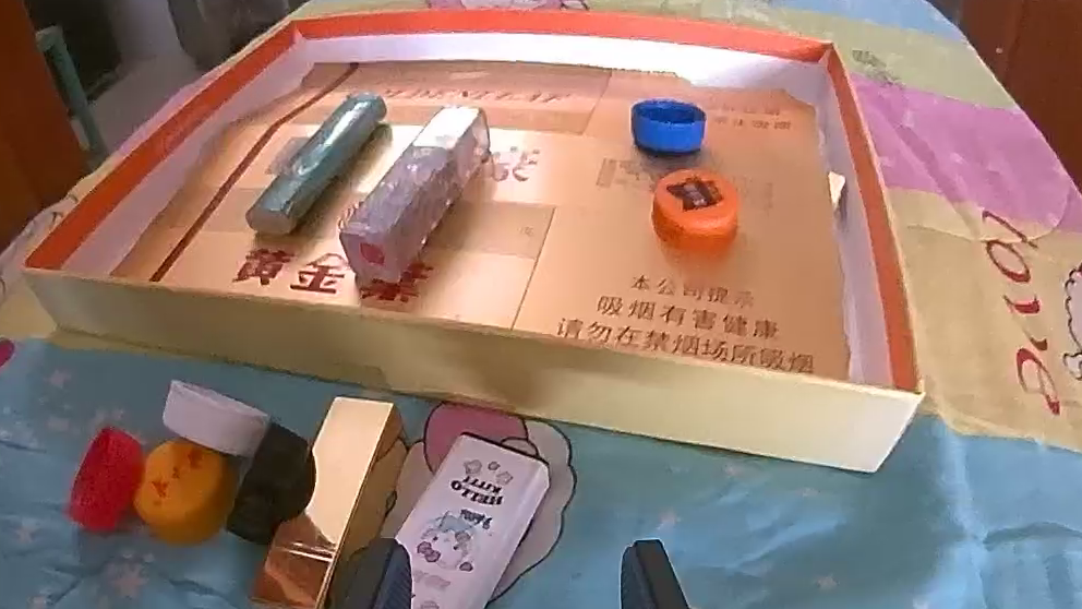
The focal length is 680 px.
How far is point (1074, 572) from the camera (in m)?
0.136
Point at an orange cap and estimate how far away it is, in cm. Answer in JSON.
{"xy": [694, 209], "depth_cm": 21.4}
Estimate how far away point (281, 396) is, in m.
0.196
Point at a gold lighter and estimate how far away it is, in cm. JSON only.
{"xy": [331, 502], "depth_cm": 15.4}
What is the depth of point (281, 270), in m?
0.234
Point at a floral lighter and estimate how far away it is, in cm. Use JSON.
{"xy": [413, 198], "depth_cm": 22.0}
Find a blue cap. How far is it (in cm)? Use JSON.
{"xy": [670, 124], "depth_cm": 24.0}
